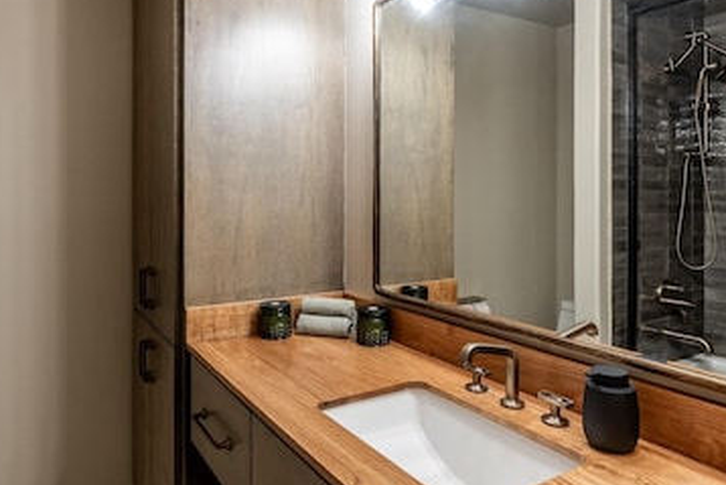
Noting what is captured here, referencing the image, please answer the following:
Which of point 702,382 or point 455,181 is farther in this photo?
point 455,181

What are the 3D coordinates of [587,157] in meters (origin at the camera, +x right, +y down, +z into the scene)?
(0.48, -0.18, 1.16)

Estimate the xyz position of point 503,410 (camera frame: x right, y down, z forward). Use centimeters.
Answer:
(29, 35, 110)

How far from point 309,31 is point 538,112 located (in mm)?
871

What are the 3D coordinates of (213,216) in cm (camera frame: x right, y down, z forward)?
(-46, -8, 160)

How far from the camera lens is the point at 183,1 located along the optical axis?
1.54 meters

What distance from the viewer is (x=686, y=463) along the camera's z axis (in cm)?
89

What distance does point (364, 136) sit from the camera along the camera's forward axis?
1.76 meters

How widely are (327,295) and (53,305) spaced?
112cm

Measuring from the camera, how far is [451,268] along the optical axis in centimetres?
150

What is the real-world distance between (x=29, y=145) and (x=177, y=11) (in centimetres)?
88

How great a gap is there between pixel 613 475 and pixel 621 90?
2.40 ft

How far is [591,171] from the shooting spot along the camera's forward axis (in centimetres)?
115

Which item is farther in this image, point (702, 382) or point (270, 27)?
point (270, 27)

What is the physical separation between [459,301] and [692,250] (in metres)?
0.61

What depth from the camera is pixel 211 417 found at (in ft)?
4.39

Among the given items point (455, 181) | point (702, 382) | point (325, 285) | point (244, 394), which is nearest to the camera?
point (702, 382)

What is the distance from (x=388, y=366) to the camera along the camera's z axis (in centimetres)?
139

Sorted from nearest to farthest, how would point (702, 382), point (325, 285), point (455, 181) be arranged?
point (702, 382) → point (455, 181) → point (325, 285)

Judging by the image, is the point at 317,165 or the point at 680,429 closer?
the point at 680,429

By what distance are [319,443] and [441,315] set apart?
653mm

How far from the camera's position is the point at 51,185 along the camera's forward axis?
2011 mm

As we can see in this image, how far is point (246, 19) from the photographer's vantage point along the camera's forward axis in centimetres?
164
